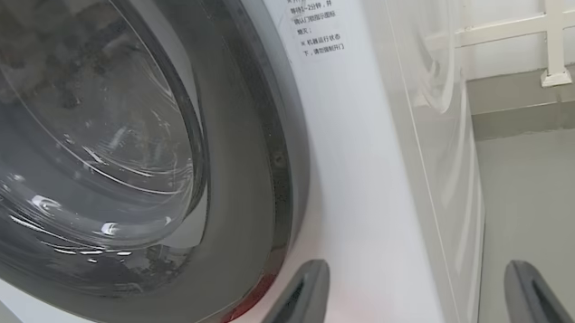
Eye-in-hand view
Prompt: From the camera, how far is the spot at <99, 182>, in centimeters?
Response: 58.1 centimeters

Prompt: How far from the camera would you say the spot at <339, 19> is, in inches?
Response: 12.2 inches

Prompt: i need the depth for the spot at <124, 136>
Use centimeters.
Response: 53.3 centimeters

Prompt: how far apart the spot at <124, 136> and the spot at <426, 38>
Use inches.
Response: 13.3 inches

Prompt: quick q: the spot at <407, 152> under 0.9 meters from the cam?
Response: Yes

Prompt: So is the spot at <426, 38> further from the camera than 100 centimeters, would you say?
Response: No

